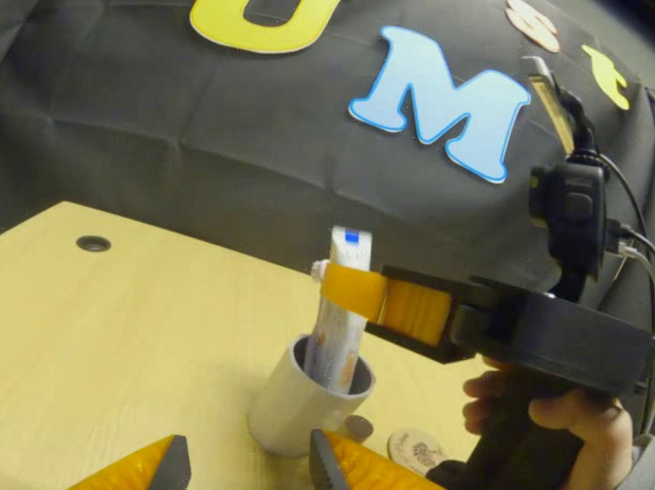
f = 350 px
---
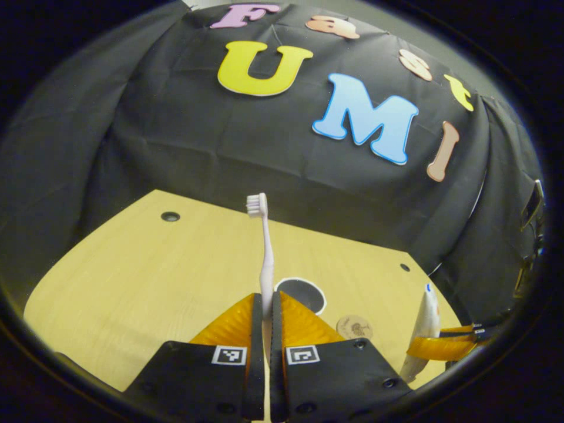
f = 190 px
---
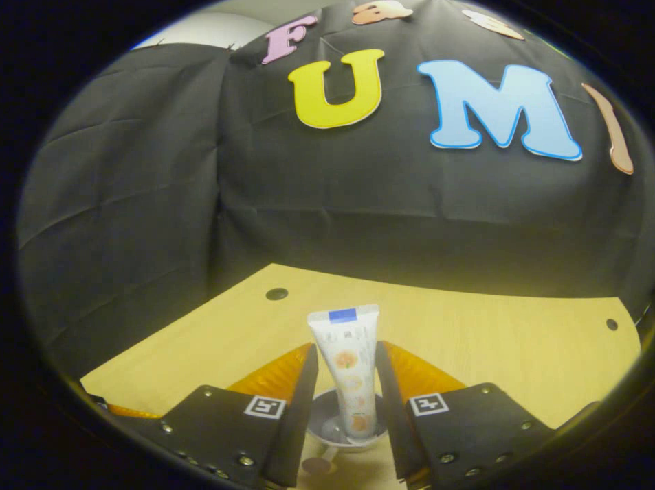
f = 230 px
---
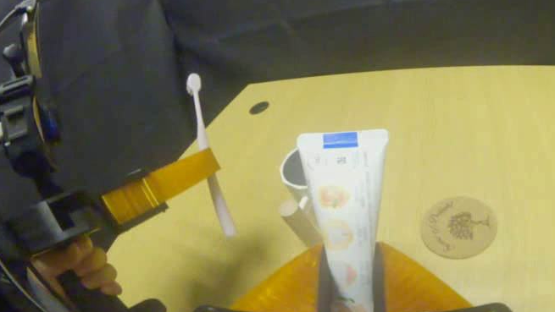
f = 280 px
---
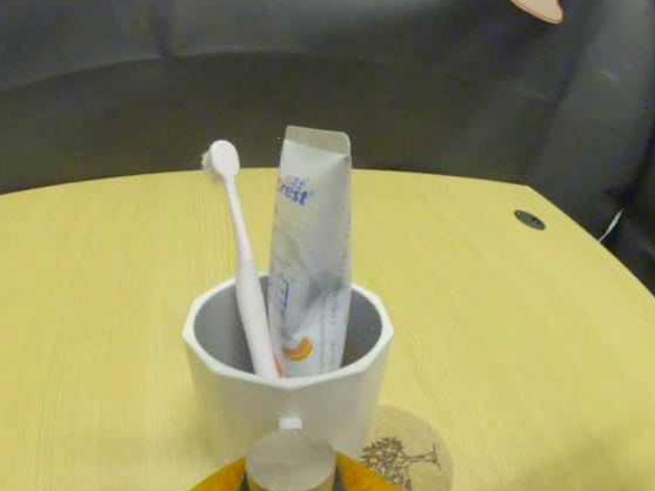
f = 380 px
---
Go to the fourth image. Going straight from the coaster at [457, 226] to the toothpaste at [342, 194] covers 253 mm.
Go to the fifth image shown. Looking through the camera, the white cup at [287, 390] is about 111 mm away.
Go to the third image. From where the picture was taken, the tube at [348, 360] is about 115 mm away.
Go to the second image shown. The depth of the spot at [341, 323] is 321 mm.
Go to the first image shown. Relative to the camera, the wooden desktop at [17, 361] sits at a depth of 204 mm.
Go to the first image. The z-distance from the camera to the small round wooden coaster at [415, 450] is 345 mm.
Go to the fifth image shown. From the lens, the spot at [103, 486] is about 147 mm away.
